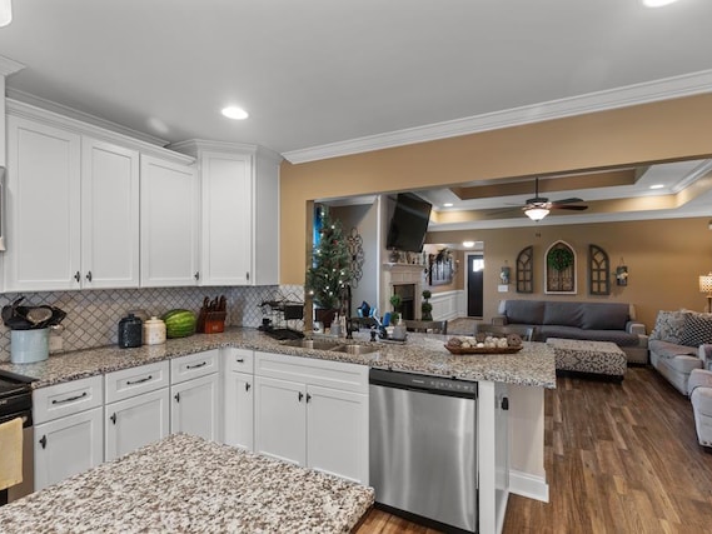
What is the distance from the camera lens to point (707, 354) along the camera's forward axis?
4272 mm

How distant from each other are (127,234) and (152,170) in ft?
1.78

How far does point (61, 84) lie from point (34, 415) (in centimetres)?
189

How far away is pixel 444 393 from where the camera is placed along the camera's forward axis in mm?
2204

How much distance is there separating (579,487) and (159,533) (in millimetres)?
2971

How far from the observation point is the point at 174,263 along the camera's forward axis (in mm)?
3139

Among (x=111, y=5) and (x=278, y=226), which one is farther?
(x=278, y=226)

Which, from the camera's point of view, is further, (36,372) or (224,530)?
(36,372)

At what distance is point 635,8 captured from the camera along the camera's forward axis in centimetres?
162

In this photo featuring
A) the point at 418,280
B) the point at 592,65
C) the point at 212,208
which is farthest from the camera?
the point at 418,280

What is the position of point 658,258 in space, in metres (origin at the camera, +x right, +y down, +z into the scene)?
(5.36, -0.16, 6.76)

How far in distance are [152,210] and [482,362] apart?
2621 mm

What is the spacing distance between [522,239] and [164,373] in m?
7.16

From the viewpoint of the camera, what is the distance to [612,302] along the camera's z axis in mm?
7067

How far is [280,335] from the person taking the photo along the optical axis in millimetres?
3288

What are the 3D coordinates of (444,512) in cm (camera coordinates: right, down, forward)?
(51, 142, 223)

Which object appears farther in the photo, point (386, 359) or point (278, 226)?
point (278, 226)

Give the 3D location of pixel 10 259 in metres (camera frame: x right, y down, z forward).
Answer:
(-1.95, -0.04, 2.22)

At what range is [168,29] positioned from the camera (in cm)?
182

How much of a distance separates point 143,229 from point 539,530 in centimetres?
332

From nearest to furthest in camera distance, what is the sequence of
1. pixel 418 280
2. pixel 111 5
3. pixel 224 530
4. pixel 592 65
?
pixel 224 530
pixel 111 5
pixel 592 65
pixel 418 280

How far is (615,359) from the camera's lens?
5075 mm

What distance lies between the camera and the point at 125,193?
9.21 feet
